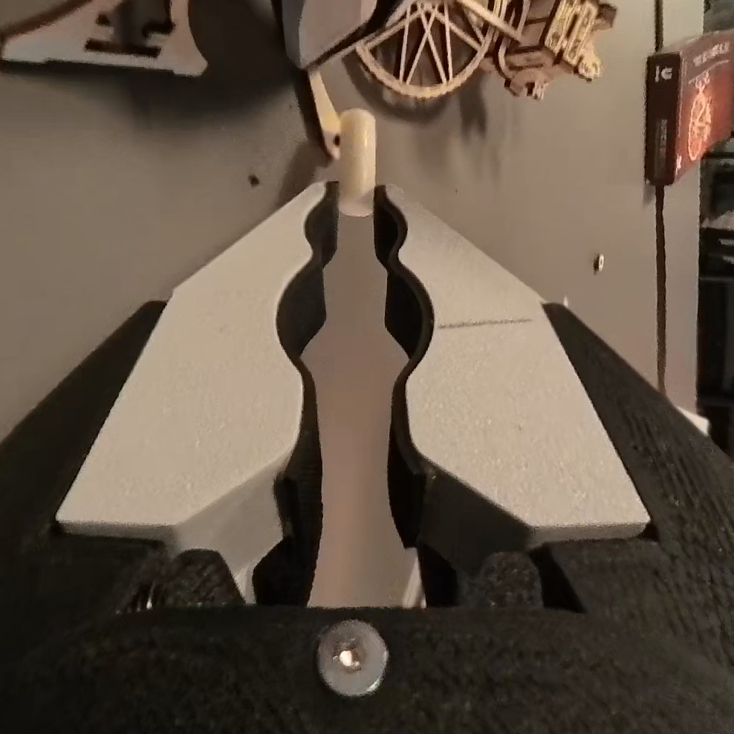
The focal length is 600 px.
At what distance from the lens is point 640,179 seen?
410 mm

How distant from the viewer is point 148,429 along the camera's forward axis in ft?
0.255

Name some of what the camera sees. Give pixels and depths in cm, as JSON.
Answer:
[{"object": "short pale wooden peg", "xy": [356, 159], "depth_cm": 14.2}]

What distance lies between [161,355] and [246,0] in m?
0.091

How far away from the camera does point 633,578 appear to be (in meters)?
0.066

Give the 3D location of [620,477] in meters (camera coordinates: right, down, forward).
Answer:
(0.029, 0.011, 0.073)

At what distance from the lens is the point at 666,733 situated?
2.09 inches

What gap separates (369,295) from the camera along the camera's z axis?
18.7cm

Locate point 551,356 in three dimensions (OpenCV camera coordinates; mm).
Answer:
(26, -3, 88)

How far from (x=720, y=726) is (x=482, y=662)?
0.059 ft

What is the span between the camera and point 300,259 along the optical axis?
0.339 ft

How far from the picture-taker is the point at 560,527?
69mm

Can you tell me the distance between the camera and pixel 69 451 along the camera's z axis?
0.248 feet
